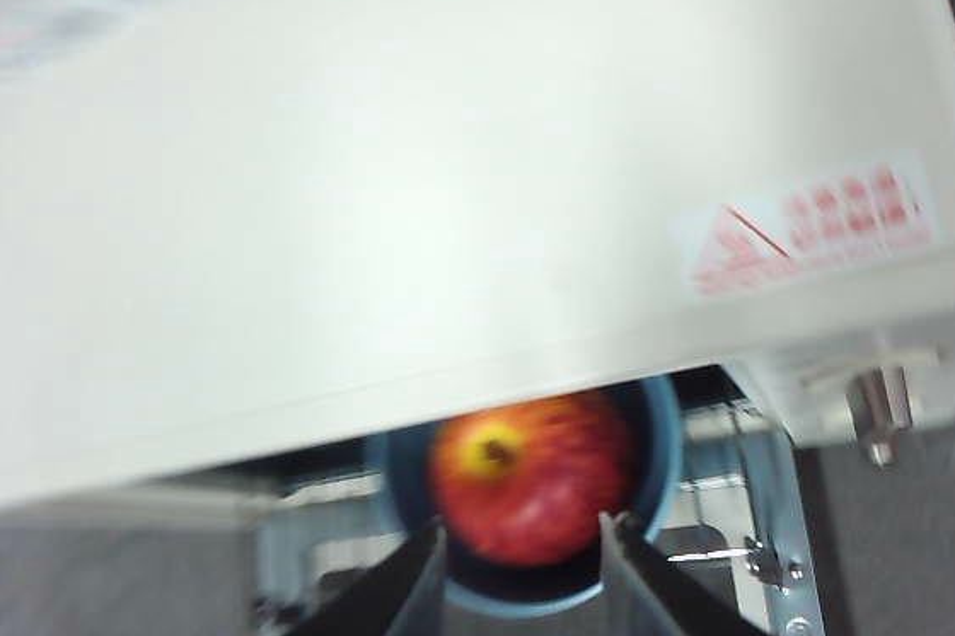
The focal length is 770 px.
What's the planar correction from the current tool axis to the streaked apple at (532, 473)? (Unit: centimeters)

Right by 0.1 centimeters and down by 4.8 centimeters

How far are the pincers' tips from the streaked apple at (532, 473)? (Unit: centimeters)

About 12.7 centimeters

